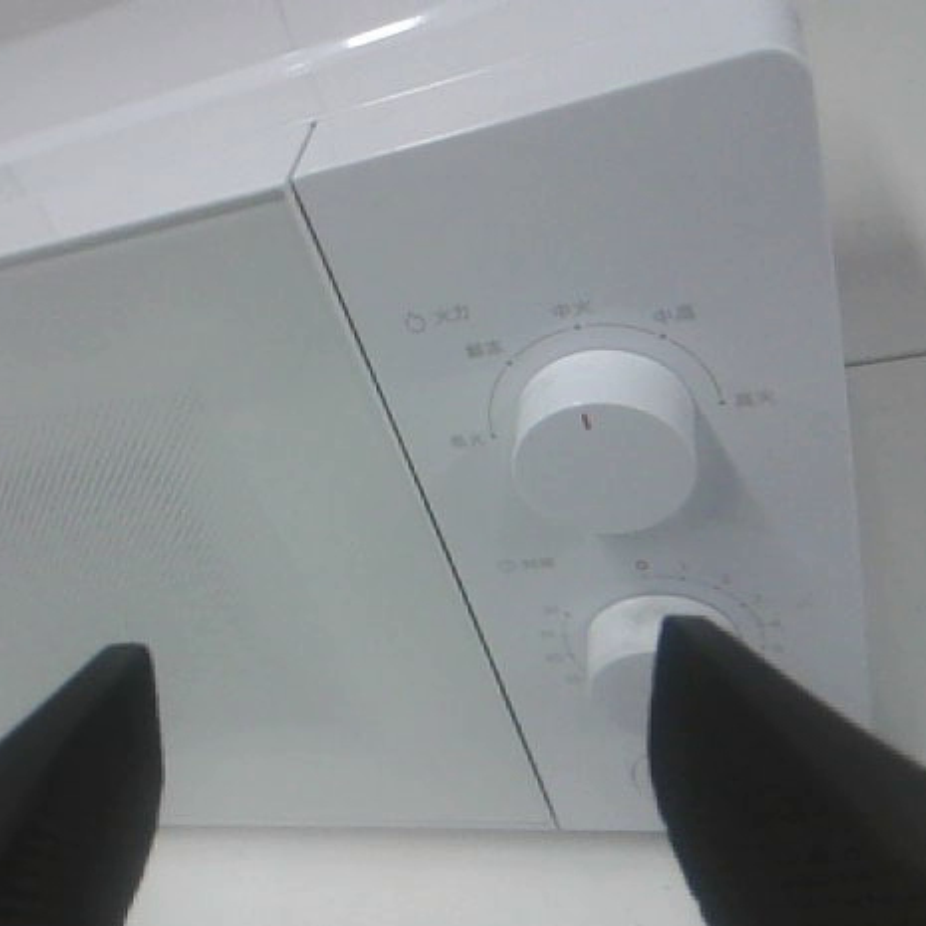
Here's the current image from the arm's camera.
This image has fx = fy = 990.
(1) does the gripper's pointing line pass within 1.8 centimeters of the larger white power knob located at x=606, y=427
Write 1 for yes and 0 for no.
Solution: 0
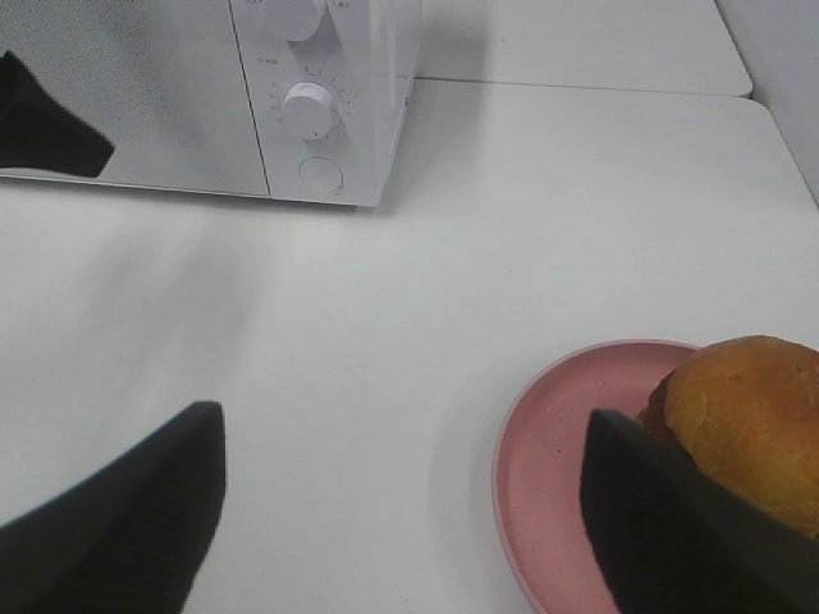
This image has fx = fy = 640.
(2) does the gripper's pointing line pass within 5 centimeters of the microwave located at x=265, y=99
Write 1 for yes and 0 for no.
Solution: 0
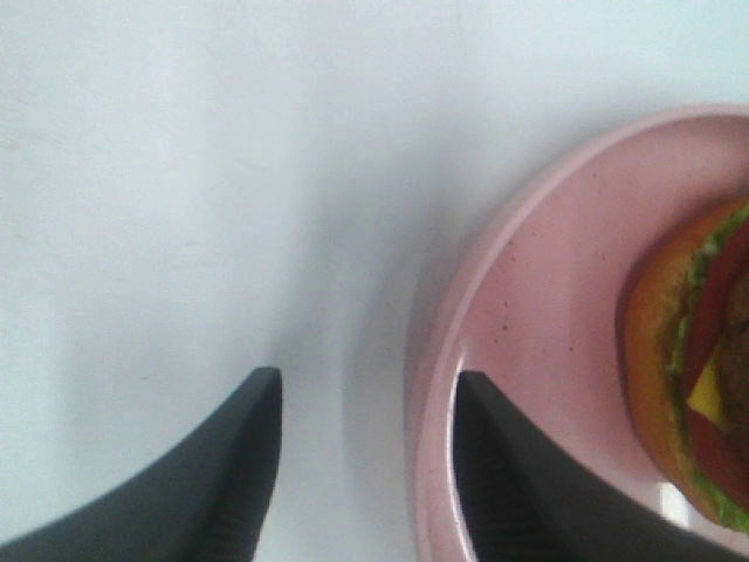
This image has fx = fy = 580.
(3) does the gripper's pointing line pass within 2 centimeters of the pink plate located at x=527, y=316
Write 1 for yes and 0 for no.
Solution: 0
